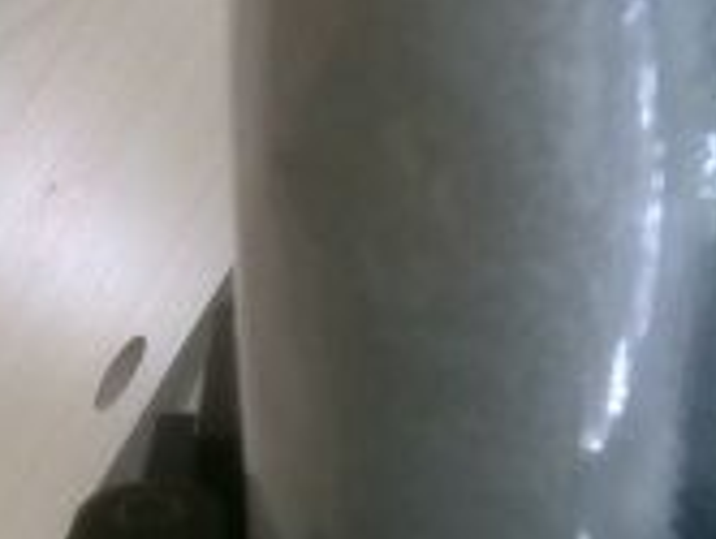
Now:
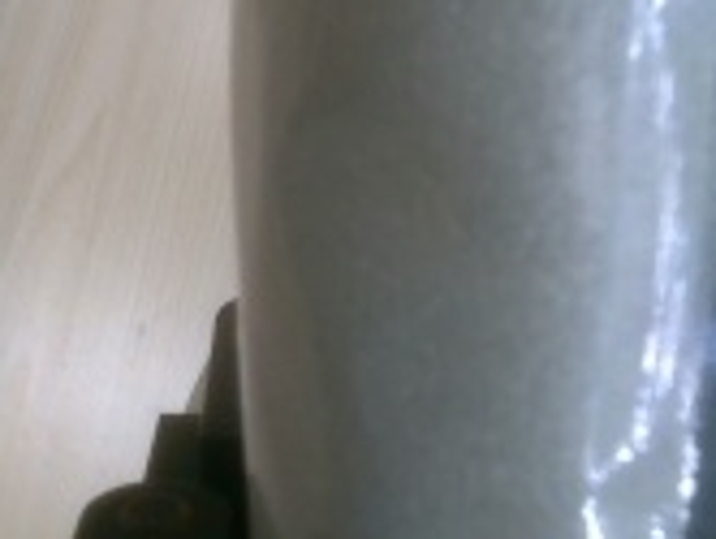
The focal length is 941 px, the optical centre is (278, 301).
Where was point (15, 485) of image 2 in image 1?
out of view
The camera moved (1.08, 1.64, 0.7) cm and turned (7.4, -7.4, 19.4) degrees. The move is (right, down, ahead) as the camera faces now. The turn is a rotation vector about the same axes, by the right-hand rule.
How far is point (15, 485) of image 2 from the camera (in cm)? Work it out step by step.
Same point in image 1: out of view, so can't triangulate
Depth by eye ≈ 31.3 cm
